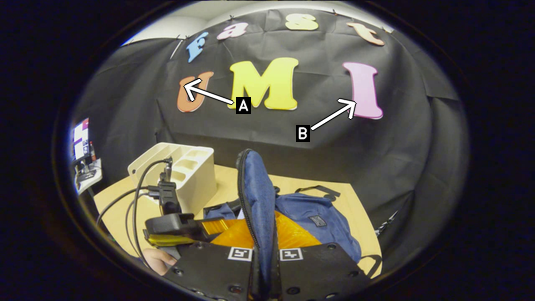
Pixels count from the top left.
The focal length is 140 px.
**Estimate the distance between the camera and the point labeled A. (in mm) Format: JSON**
{"answer_mm": 641}

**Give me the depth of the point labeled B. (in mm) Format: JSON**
{"answer_mm": 414}

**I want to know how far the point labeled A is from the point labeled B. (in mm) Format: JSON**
{"answer_mm": 927}

